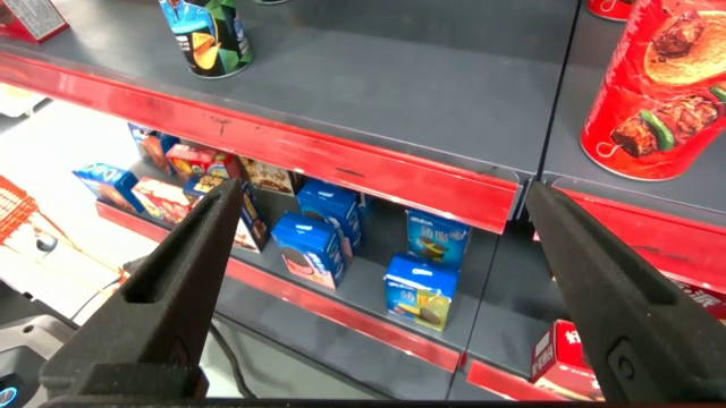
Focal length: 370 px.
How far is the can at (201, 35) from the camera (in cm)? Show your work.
Actual span ≈ 6.1 cm
Endpoints: (178, 43), (240, 22)
Span in pixels = √((240 − 178)² + (43 − 22)²) = 65 px
Depth = focal length × actual span ÷ span in pixels = 370 × 6.1 ÷ 65 = 34.7 cm
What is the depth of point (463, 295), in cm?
63.5
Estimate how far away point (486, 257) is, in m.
0.674
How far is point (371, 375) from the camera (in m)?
0.939
